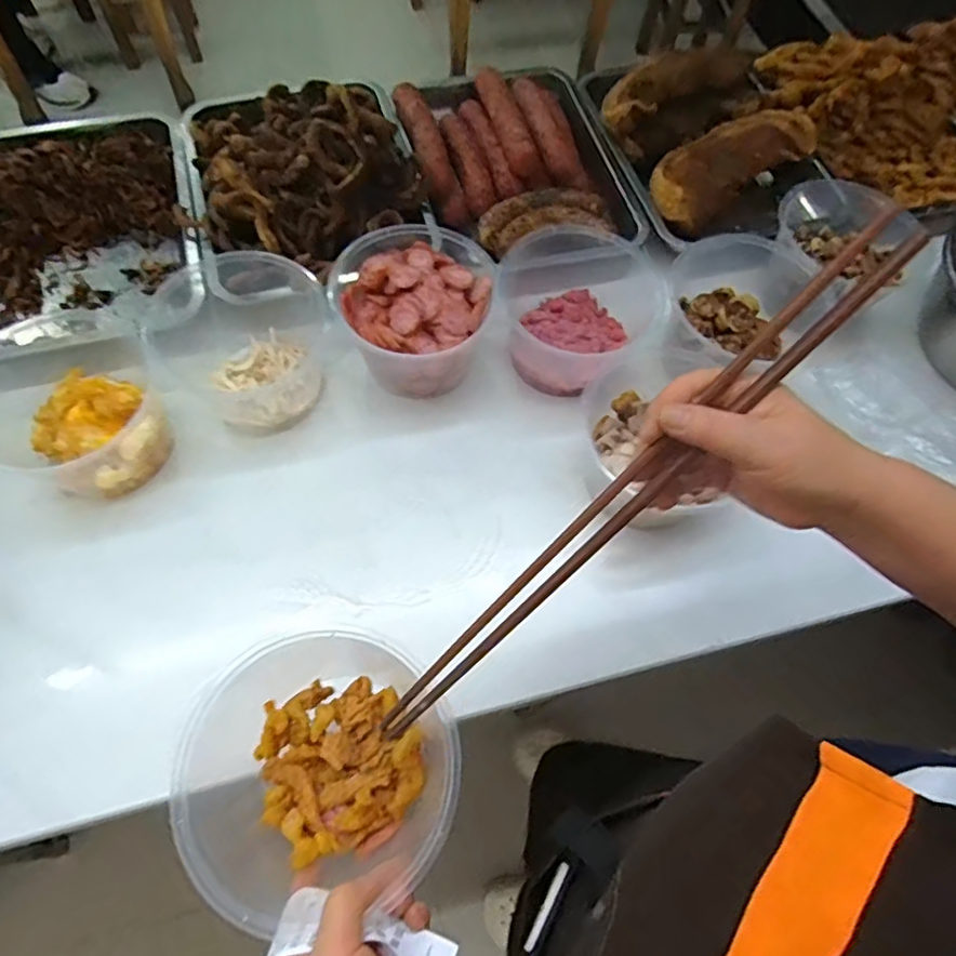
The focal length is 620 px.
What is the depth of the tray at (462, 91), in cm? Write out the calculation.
Edge pixels: (392, 100), (639, 205)
Real size ≈ 34.1 cm
Size in pixels = sqrt((639 - 392)^2 + (205 - 100)^2) = 268 px
Depth = focal length * real size / size in pixels = 620 * 34.1 / 268 = 78.9 cm
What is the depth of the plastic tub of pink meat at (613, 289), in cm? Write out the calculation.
Edge pixels: (576, 225), (576, 396)
Real size ≈ 18.4 cm
Size in pixels = 396 - 225 = 171 px
Depth = focal length * real size / size in pixels = 620 * 18.4 / 171 = 66.7 cm
